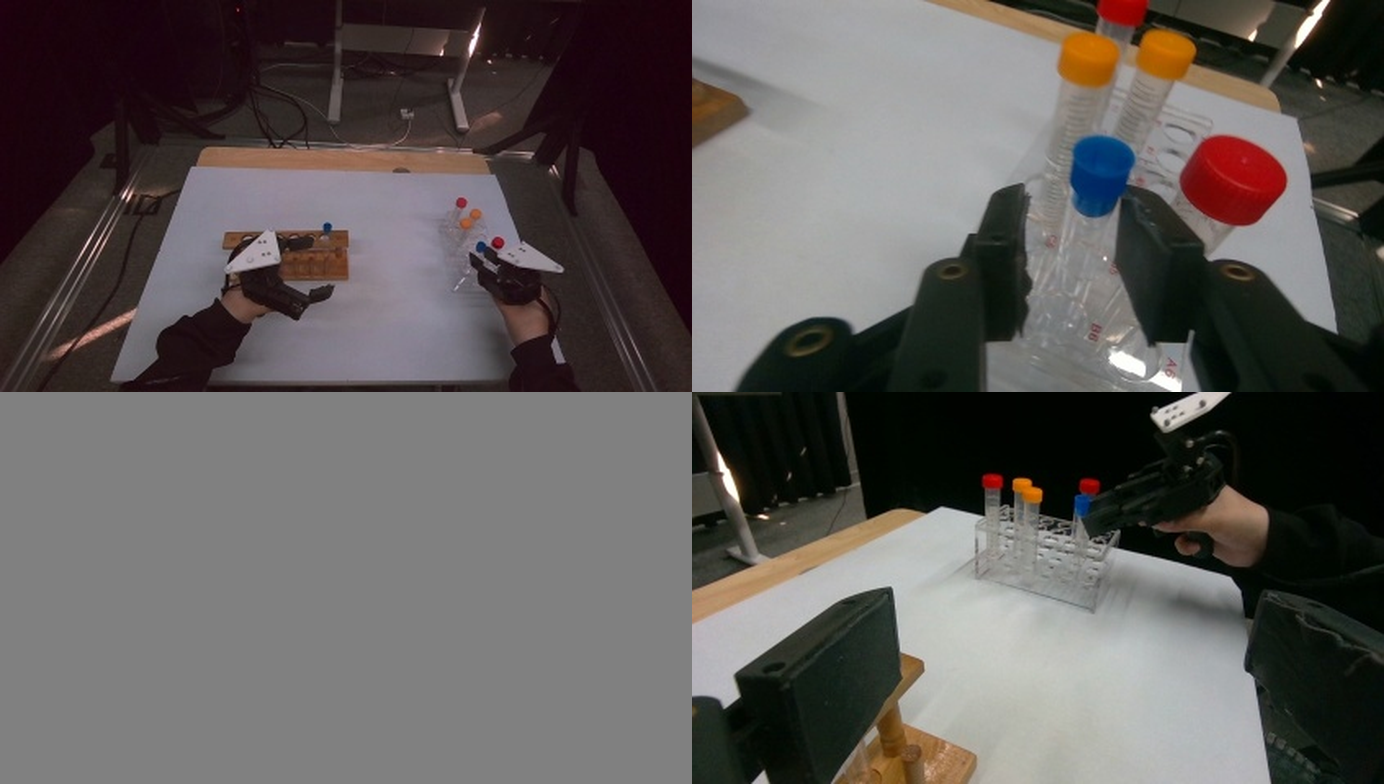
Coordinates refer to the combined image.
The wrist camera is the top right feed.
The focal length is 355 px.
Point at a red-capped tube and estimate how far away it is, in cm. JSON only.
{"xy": [1231, 183], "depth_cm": 7.7}
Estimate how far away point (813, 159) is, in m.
0.233
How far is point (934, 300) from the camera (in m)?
0.062
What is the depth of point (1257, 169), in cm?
8.0
